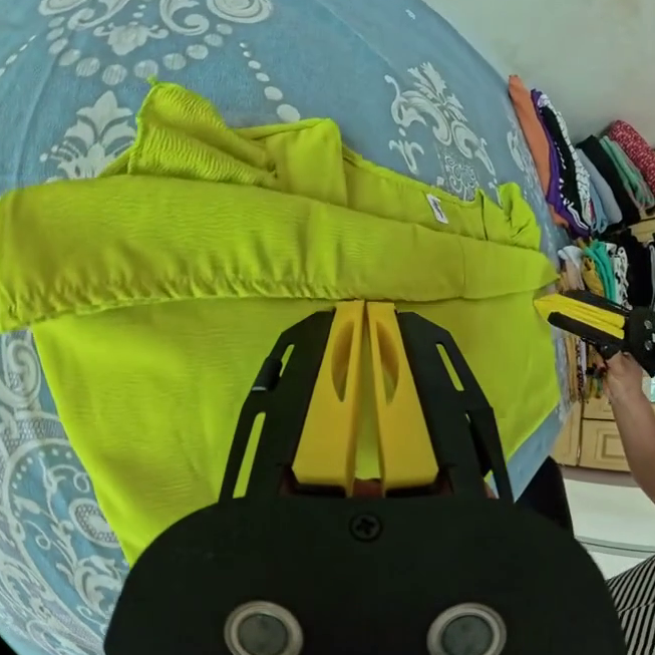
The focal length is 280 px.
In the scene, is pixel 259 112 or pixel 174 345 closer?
pixel 174 345

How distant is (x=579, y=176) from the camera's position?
0.491 meters

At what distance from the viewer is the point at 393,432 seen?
71 mm

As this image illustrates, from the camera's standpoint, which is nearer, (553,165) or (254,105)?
(254,105)

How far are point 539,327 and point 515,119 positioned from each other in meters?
0.630

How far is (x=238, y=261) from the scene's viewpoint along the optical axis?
0.137m

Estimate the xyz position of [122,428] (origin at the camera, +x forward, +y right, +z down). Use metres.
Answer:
(0.118, -0.105, 0.051)

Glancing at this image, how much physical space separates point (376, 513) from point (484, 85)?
817 mm

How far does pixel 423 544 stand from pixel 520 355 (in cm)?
41.5

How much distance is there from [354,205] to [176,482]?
0.753ft

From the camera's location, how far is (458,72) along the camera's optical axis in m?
0.375

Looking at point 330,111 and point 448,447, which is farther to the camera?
point 330,111

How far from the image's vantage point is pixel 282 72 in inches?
7.50

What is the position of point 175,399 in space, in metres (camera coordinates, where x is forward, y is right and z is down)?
(0.134, -0.080, 0.037)

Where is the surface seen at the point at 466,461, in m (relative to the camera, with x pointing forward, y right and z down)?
(0.061, 0.034, 0.035)

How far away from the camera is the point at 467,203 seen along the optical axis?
319 mm

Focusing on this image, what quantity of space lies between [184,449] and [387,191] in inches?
10.10

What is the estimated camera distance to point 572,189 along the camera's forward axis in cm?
52.8

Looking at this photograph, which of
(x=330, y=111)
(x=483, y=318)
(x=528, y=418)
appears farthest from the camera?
(x=528, y=418)

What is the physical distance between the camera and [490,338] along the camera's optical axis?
1.018ft

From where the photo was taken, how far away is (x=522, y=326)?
1.189 feet

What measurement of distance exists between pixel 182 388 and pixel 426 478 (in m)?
0.125

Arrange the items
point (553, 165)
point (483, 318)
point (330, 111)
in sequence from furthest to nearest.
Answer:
point (553, 165) → point (483, 318) → point (330, 111)
